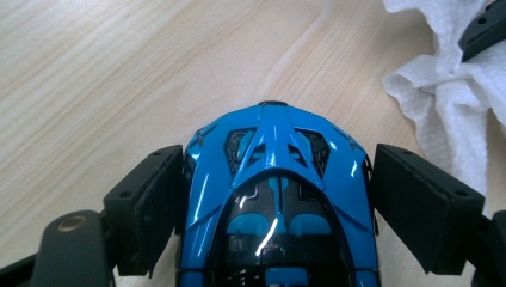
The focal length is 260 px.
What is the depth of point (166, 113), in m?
0.121
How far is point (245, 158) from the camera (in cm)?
8.2
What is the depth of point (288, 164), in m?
0.081
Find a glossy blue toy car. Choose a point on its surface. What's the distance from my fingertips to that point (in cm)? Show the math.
Where the fingertips would meet: pixel (275, 160), depth ≈ 11.4 cm
Glossy blue toy car: pixel (278, 230), depth ≈ 7.3 cm
Forward = object depth − fingertip depth = 7.3 − 11.4 = -4.1 cm
Right of the fingertips ≈ -0.2 cm
Down from the fingertips ≈ 1.7 cm
Distance = √(forward² + right² + down²) = √((-4.1)² + (-0.2)² + 1.7²) = 4.4 cm
